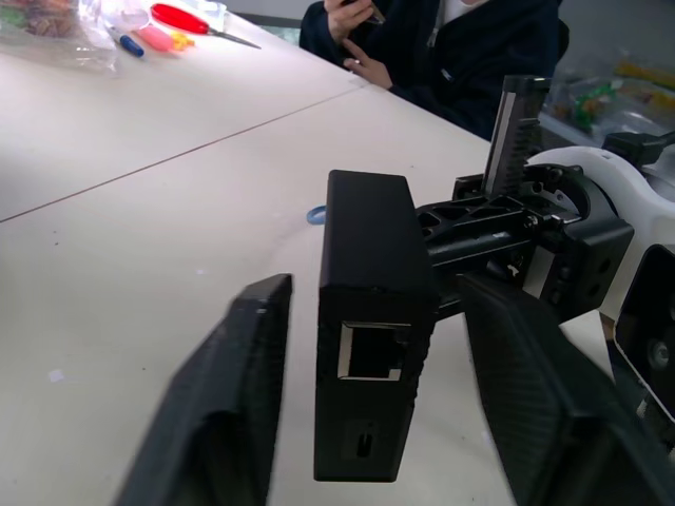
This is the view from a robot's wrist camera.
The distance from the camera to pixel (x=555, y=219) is 12.4cm.
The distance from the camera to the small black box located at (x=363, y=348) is 8.6cm.
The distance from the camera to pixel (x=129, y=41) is 46.1cm.
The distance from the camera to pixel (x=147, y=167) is 31.4cm.
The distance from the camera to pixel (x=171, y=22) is 56.6cm.
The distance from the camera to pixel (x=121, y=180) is 29.0cm.
